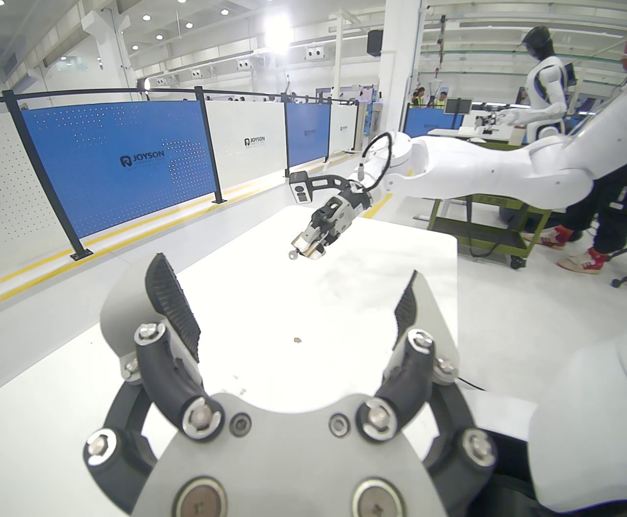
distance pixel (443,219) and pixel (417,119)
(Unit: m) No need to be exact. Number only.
3.90
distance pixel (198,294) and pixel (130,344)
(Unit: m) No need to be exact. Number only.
0.44
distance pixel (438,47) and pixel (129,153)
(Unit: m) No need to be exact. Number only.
6.08
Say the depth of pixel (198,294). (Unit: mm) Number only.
494
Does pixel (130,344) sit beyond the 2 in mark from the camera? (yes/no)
Yes.
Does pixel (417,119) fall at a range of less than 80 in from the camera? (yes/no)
No.
